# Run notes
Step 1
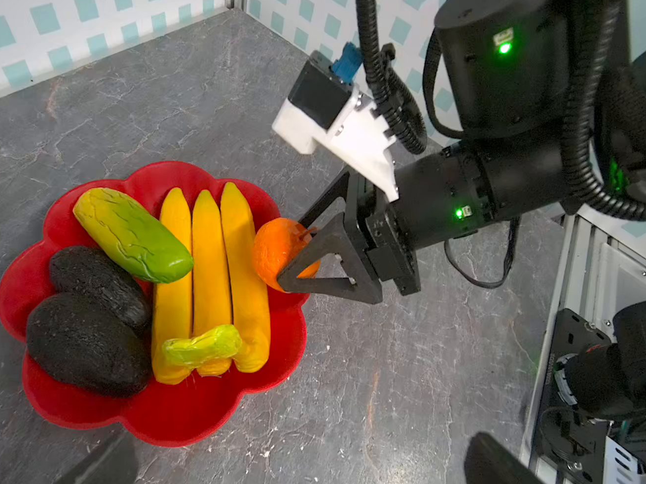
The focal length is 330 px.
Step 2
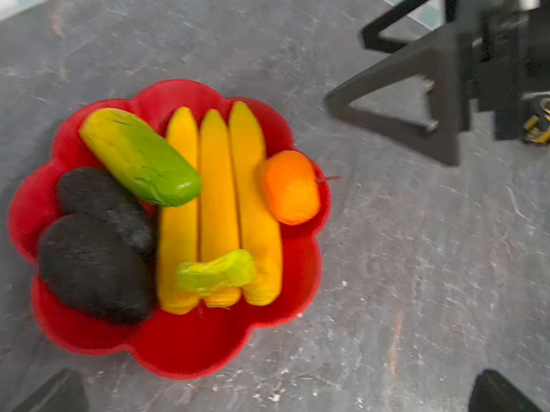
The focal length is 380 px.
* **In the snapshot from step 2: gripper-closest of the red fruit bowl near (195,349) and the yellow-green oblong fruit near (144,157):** The red fruit bowl
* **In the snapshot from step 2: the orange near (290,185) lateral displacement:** Right: 18 mm
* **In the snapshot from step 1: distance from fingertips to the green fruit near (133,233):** 236 mm
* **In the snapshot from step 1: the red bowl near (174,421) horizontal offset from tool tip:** Left: 91 mm
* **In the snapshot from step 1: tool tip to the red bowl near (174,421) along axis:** 113 mm
